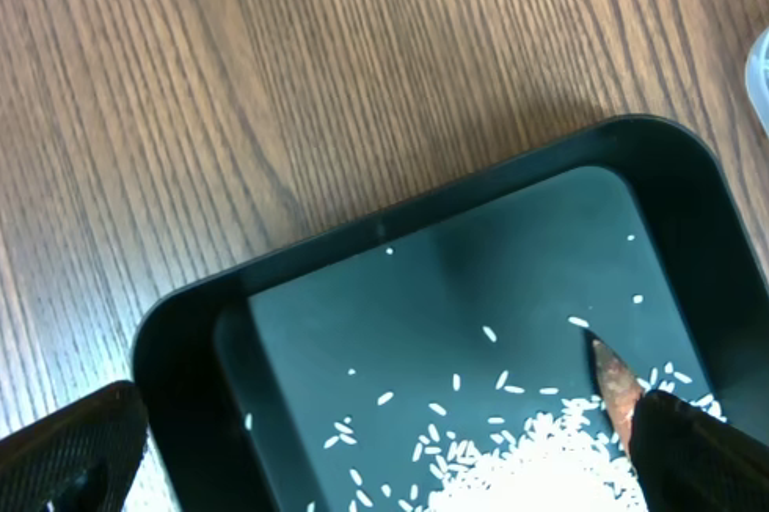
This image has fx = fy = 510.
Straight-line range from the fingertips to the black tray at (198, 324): 11.5 centimeters.
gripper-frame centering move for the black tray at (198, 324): Left by 7.0 centimeters; down by 4.1 centimeters.
